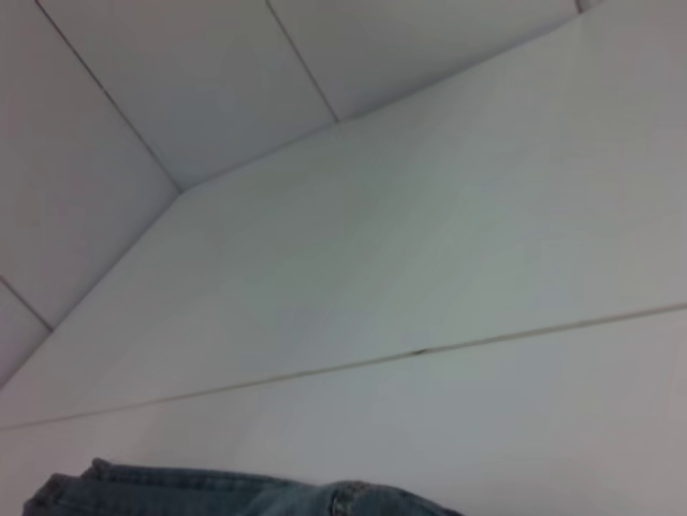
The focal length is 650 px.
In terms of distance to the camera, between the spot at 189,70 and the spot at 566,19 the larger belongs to the spot at 189,70.
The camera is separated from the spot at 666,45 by 657mm.
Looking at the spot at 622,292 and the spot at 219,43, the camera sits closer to the spot at 622,292.
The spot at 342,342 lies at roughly 538mm from the camera.
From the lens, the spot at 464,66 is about 952mm away.
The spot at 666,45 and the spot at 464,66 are 339mm apart.
